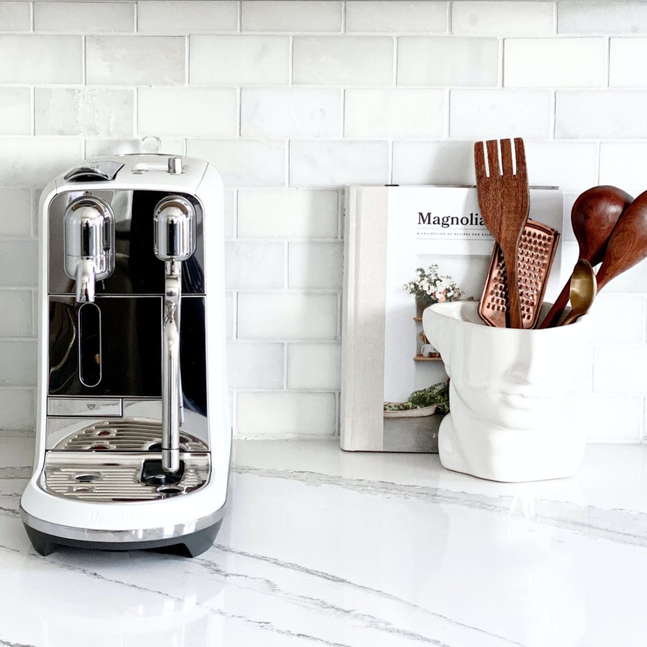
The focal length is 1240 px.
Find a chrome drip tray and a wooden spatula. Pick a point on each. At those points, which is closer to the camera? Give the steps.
Chrome drip tray: pixel (116, 477), depth ~ 99.9 cm
Wooden spatula: pixel (504, 207), depth ~ 119.4 cm
Compare the depths: 99.9 < 119.4
Closer: chrome drip tray
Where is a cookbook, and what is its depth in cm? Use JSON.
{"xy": [393, 306], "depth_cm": 122.4}
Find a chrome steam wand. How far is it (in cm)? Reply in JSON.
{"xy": [173, 258], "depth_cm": 95.7}
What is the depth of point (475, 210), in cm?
121.4
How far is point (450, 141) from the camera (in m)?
1.236
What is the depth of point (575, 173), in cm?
123.8
